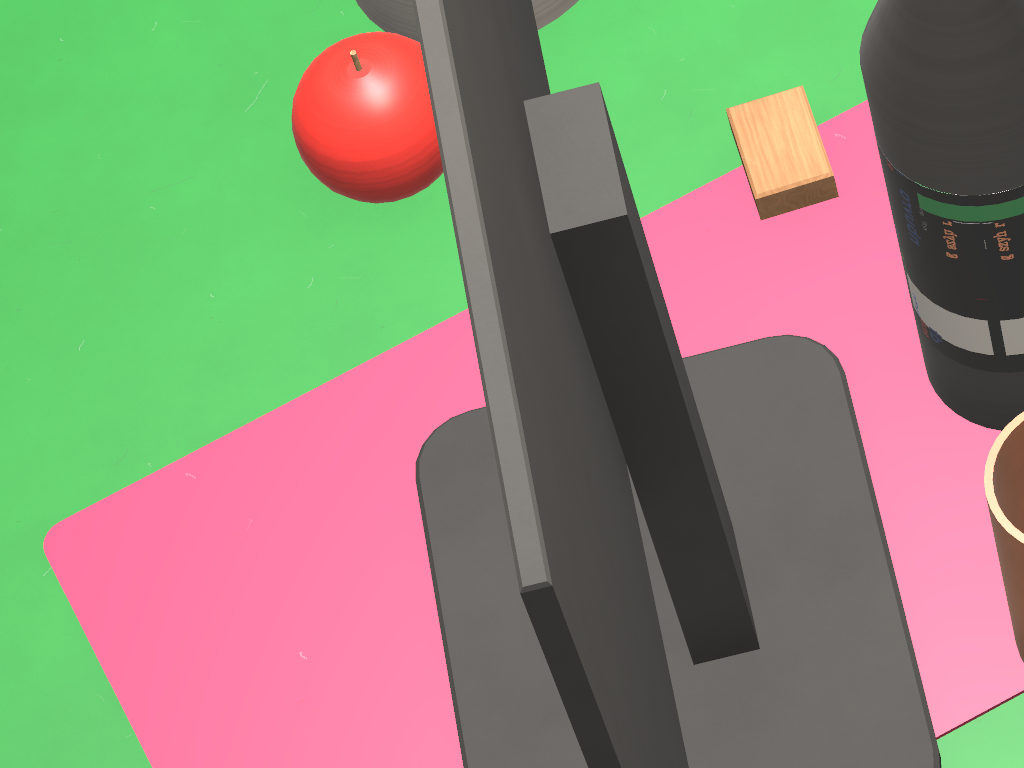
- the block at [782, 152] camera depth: 5.3 ft
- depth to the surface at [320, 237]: 5.4 ft
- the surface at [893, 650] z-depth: 4.8 ft
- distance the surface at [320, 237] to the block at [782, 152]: 0.6 ft
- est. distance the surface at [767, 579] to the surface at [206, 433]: 0.8 ft
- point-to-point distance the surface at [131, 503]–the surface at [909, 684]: 1.1 ft
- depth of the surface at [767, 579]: 4.9 ft
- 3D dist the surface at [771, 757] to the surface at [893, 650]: 0.2 ft
